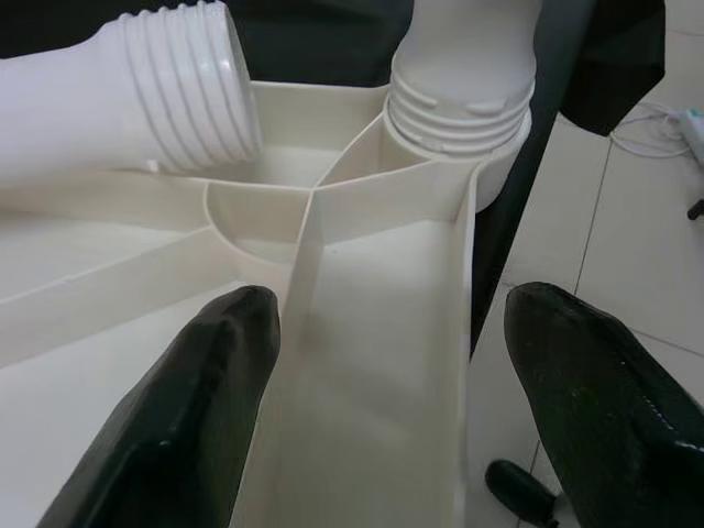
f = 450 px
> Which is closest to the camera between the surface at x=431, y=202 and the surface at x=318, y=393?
the surface at x=318, y=393
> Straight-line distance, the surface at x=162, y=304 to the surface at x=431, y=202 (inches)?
4.4 in
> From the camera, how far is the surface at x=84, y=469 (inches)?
2.3 in
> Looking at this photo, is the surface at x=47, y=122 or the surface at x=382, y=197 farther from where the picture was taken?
the surface at x=382, y=197
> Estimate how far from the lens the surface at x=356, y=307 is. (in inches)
6.7 in
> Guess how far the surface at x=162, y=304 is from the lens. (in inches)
6.8 in
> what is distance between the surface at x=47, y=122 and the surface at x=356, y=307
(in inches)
4.6 in
